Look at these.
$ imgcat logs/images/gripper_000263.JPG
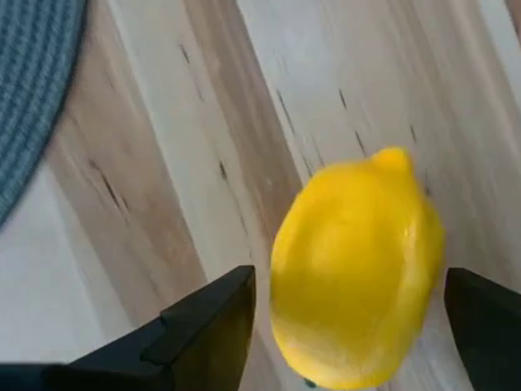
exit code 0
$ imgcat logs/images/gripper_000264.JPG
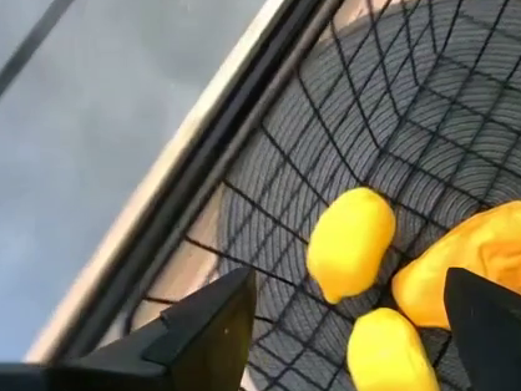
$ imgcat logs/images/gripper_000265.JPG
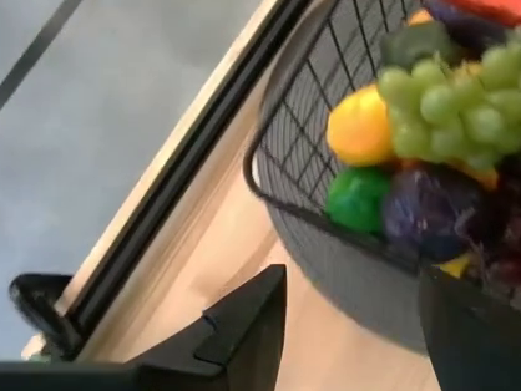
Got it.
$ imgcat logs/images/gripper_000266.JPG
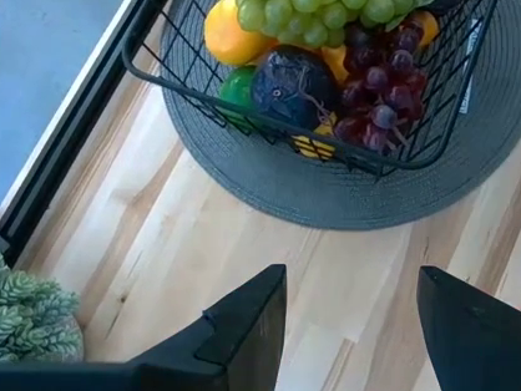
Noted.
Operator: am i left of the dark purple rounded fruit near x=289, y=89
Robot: No
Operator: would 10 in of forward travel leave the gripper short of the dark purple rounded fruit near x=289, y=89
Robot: No
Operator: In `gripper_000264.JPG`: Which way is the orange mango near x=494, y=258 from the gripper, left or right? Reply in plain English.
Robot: Easy: right.
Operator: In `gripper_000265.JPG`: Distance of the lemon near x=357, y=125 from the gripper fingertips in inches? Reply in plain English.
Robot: roughly 6.4 in
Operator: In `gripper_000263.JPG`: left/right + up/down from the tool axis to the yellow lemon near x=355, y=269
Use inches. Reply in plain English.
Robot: Adjust 0.1 in left and 0.3 in up.
